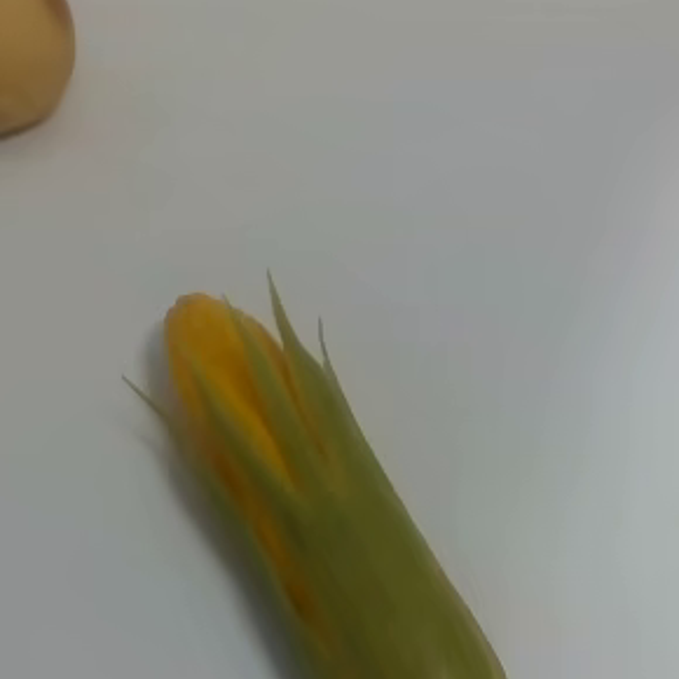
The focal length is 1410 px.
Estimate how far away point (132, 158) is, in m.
0.524
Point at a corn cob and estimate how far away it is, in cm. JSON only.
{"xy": [338, 560], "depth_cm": 38.3}
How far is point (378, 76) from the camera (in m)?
0.563
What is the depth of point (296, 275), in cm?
49.8
